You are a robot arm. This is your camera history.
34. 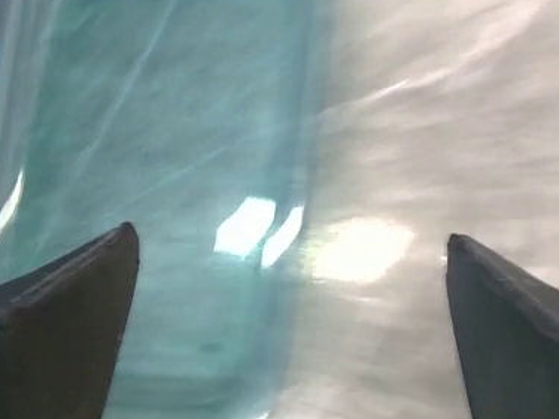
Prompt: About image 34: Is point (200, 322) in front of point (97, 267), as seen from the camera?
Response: no

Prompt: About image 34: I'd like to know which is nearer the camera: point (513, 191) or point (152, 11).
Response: point (513, 191)

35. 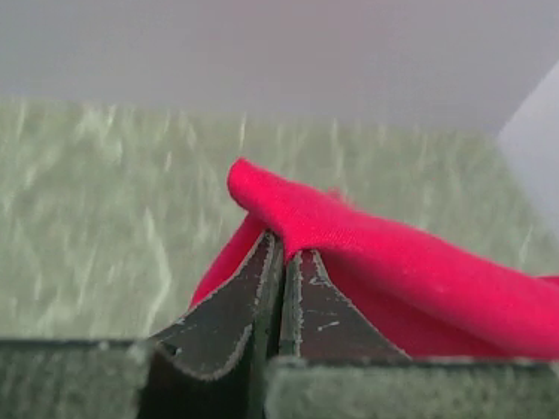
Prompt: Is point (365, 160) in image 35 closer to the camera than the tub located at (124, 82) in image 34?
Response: no

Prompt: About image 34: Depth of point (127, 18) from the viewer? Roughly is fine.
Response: 0.45m

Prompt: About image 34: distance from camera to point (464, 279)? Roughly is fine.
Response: 0.13m

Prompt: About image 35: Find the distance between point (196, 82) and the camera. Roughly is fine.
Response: 0.76m

